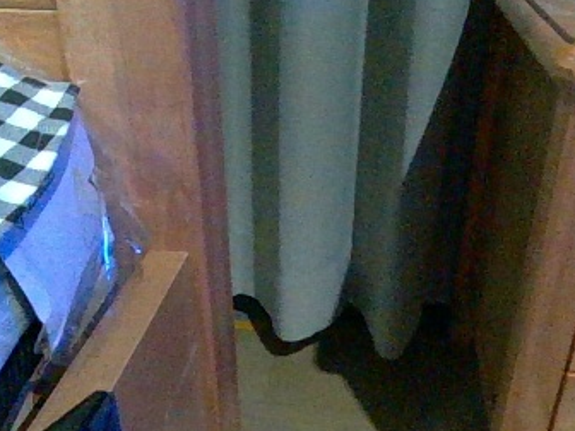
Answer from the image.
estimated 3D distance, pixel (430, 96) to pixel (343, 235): 21.3 cm
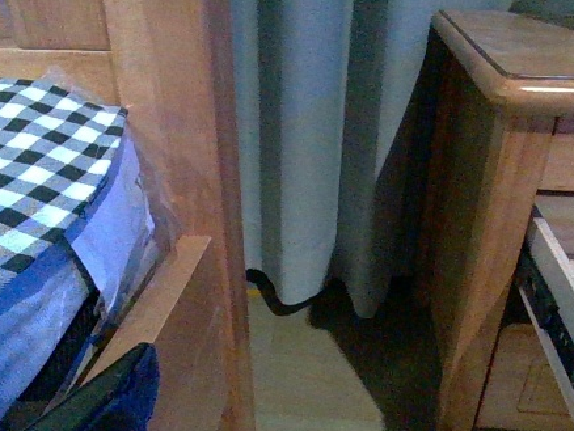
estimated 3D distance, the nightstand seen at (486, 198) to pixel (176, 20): 28.1 cm
